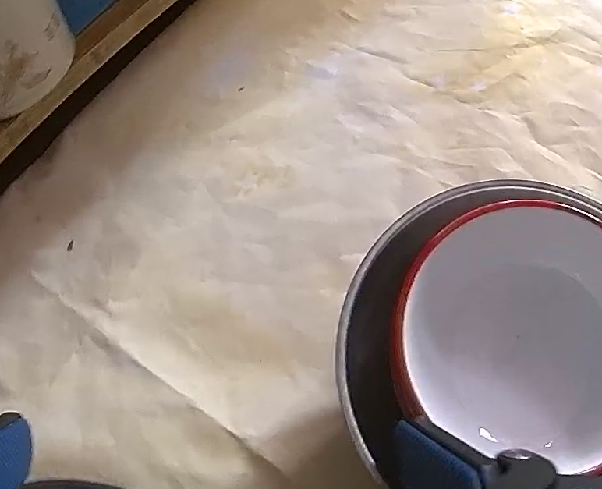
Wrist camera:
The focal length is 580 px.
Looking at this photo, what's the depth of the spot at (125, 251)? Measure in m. 0.257 meters
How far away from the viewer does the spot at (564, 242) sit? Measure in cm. 17.7 centimeters
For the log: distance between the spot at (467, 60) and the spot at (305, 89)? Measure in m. 0.090 meters
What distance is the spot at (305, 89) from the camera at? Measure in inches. 11.7 inches
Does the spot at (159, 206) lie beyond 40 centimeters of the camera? no
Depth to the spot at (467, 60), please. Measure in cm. 29.8 centimeters
